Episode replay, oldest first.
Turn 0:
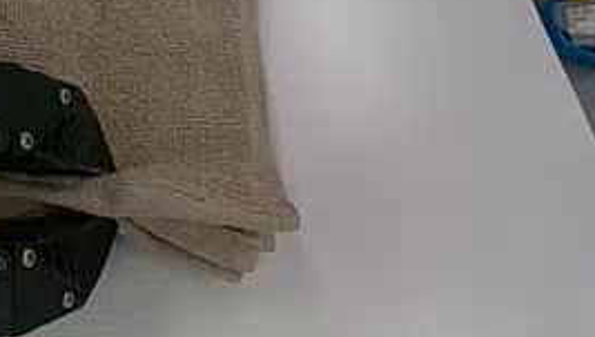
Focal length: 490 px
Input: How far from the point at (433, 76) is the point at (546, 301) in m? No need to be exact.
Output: I'd say 0.15 m.
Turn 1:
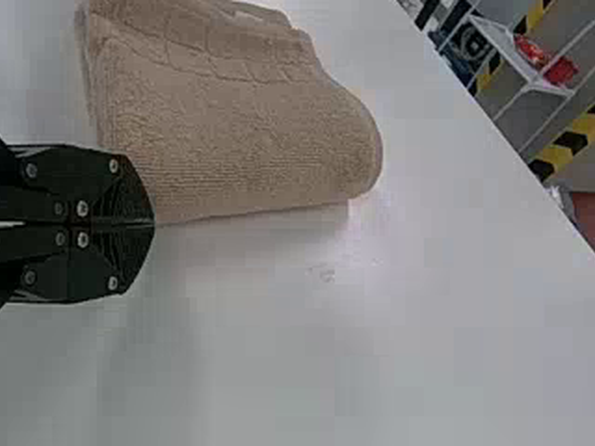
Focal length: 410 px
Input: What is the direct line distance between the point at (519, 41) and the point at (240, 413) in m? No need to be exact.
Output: Best guess: 2.23 m.
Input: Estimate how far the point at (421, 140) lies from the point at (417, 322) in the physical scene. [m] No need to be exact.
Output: ~0.21 m
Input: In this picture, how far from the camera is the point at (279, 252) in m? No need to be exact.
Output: Depth: 0.25 m.
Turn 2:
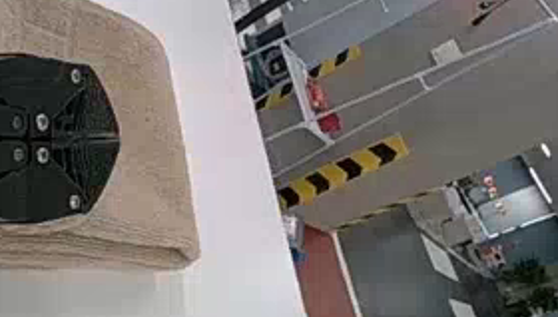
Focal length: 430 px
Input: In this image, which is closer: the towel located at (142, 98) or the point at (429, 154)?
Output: Pretty sure it's the towel located at (142, 98).
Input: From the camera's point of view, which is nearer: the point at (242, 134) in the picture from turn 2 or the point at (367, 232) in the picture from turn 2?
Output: The point at (242, 134) in the picture from turn 2.
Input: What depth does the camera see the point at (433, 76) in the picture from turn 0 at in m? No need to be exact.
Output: Roughly 0.31 m from the viewpoint.
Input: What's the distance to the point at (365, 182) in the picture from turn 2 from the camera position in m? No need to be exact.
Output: Its depth is about 2.45 m.
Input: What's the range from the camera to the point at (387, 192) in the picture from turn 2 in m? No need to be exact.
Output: It's about 2.64 m away.
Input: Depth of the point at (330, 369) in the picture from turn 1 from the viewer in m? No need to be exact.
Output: Depth: 0.21 m.
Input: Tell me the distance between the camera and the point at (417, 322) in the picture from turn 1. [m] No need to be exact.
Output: The depth is 0.25 m.
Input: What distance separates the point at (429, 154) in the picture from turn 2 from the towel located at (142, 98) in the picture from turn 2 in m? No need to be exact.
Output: Close to 2.22 m.
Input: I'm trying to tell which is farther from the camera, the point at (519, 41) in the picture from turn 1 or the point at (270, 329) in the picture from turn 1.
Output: The more distant is the point at (519, 41) in the picture from turn 1.
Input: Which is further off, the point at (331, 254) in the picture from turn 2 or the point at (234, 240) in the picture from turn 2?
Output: The point at (331, 254) in the picture from turn 2 sits farther back.
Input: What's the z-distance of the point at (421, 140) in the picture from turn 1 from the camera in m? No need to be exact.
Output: Maybe 0.40 m.
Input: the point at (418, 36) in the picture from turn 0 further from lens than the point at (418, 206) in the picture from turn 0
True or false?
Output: true
